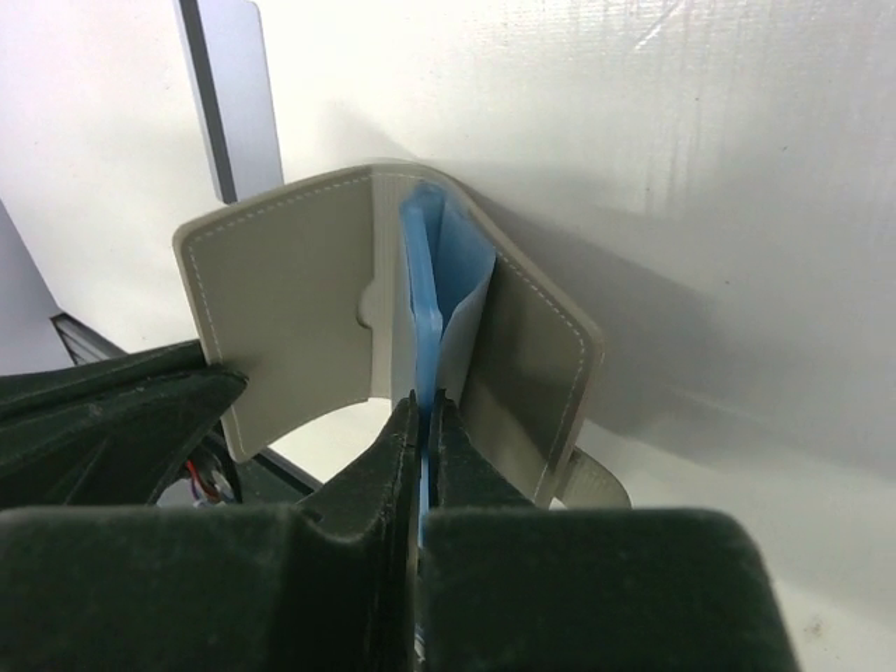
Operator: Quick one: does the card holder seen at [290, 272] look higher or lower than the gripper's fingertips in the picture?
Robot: Higher
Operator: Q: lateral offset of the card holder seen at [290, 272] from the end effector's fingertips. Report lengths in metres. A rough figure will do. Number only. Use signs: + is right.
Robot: -0.04
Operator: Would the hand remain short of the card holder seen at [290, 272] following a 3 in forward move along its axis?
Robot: No
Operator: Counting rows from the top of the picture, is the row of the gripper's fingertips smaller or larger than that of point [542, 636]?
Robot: Smaller
